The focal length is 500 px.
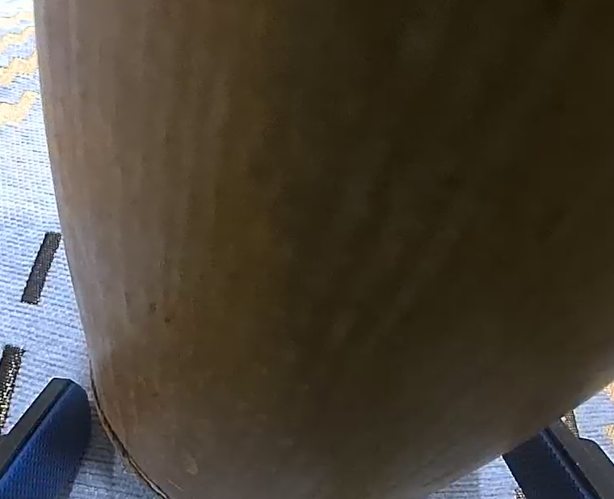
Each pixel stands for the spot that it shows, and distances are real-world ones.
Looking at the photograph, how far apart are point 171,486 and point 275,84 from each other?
82mm

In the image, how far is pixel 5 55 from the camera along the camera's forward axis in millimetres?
185

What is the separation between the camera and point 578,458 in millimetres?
78

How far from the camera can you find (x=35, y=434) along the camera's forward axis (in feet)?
0.27

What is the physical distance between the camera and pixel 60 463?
91 mm

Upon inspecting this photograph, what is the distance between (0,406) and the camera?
10.1 centimetres

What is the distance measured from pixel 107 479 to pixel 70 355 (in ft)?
0.11

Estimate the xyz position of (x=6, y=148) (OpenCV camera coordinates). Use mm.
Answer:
(-108, -36, 152)

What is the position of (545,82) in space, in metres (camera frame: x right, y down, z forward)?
(0.017, -0.011, 0.030)

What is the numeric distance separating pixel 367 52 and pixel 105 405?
8.9cm

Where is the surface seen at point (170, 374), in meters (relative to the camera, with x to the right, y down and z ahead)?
(-0.018, 0.016, 0.061)

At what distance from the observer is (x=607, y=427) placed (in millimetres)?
143

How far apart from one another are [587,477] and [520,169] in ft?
0.23

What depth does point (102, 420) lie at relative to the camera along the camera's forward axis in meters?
0.10

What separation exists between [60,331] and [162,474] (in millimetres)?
56

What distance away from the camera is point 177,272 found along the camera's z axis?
4.9 centimetres

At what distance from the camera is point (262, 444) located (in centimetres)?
6.1
